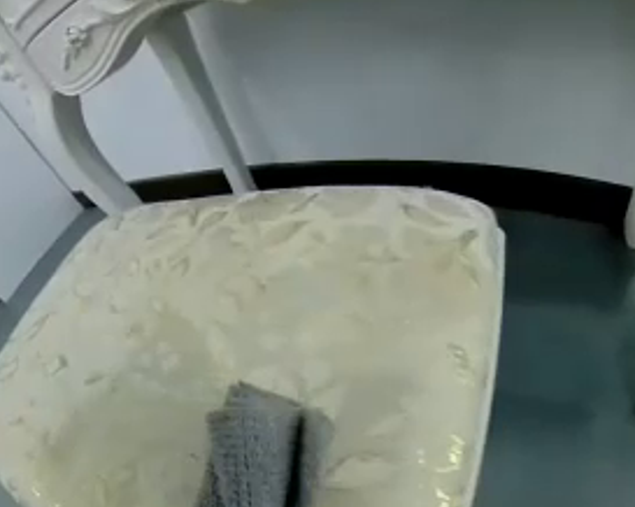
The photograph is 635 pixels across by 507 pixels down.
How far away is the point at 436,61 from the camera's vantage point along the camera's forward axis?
65.9 cm

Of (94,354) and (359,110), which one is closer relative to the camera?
(94,354)

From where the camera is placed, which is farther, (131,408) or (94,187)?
(94,187)

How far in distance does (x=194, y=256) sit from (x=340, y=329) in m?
0.104

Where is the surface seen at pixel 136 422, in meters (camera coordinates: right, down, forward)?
(-0.084, 0.075, 0.135)

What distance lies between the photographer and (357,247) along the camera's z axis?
17.5 cm

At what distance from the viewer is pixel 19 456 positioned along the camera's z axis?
131 mm

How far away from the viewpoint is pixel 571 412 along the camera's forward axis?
453mm

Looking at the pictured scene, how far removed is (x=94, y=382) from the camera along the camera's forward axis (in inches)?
6.05

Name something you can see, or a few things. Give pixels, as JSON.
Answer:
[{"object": "grey cloth", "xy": [259, 454]}]

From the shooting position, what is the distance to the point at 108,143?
1.135 meters

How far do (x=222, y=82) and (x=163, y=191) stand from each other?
50.7cm

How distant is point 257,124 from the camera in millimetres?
907

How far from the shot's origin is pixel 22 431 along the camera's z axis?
14.2cm

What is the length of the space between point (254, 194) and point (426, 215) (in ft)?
0.380

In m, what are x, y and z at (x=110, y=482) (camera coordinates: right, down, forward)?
(-0.093, 0.098, 0.116)

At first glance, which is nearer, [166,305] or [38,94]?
[166,305]

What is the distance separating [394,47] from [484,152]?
0.275 m
